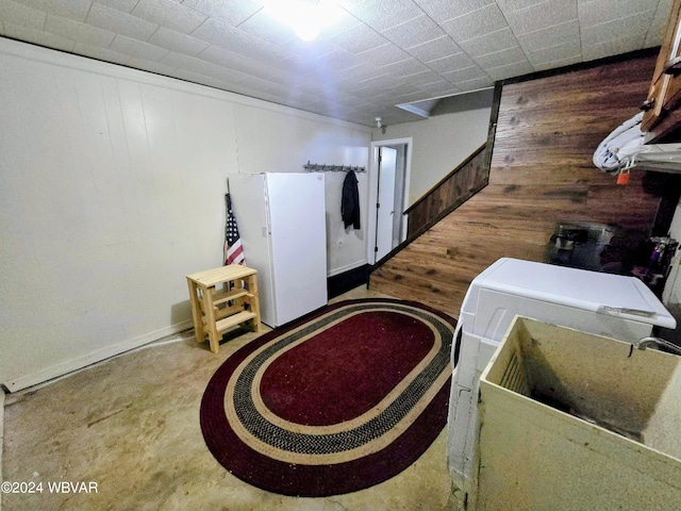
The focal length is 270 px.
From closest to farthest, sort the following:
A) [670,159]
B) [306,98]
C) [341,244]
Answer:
[670,159], [306,98], [341,244]

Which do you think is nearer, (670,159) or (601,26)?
(670,159)

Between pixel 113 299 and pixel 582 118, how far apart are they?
4.10 m

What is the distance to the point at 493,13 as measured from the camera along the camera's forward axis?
1475 millimetres

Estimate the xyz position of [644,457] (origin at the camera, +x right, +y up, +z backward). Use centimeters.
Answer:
(56, -37, -51)

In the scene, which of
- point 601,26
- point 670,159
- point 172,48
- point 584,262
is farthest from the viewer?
point 584,262

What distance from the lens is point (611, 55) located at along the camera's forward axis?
1974 millimetres

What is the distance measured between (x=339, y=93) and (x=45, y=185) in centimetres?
250

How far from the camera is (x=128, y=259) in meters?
2.34

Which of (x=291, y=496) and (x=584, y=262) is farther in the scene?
(x=584, y=262)

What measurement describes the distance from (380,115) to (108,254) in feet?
11.1

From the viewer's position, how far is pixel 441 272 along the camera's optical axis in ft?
10.2

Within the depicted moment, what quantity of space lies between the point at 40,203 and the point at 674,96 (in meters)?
3.22

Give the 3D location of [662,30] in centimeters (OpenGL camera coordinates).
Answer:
(189, 132, -161)

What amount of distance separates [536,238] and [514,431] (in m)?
2.36

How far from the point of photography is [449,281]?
3080 millimetres

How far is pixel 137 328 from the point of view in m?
2.47

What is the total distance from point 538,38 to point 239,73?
2.18 m

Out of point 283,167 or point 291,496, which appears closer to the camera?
point 291,496

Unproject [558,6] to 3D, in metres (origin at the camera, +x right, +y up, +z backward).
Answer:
(1.13, 1.28, -1.42)

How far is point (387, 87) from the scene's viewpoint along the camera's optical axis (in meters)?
2.61

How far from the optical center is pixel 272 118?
3164mm

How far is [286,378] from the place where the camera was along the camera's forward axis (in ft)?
6.90
